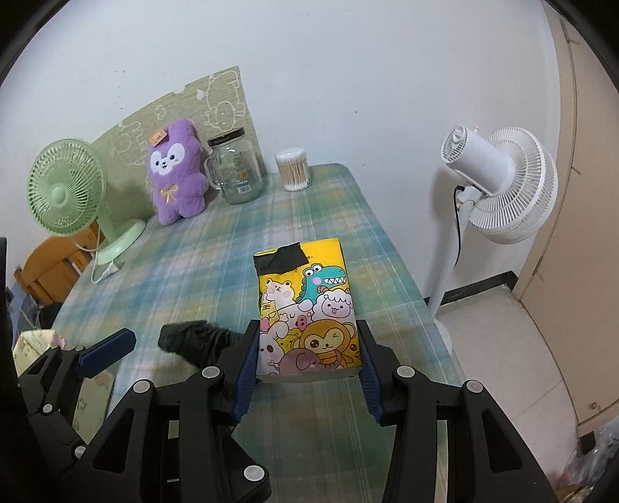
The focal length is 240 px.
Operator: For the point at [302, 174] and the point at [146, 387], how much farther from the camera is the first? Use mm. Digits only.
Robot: 355
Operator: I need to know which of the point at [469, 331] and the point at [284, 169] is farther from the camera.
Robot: point at [469, 331]
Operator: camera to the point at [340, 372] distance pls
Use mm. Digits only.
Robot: 96
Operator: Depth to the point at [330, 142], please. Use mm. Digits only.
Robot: 487
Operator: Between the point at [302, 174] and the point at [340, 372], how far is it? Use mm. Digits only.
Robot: 388
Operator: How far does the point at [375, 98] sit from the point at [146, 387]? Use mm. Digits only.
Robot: 588
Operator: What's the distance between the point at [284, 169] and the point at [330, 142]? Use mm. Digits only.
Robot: 159
